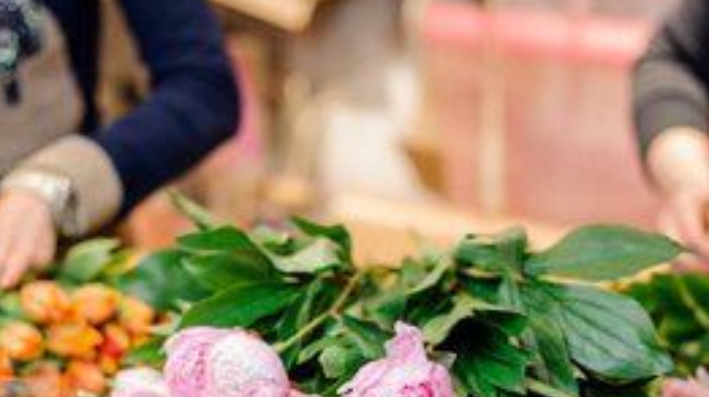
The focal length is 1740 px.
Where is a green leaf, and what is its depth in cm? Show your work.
Position in the image: (601, 254)
Opposite edges: (525, 265), (680, 246)
Size in pixels = sqrt((680 - 525)**2 + (265 - 246)**2) = 156 px
Physical size ~ 11.4 cm
Depth = focal length * physical size / size in pixels = 1740 * 11.4 / 156 = 127.2 cm
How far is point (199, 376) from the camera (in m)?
1.198
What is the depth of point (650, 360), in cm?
122.7
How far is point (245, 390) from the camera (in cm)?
117.7
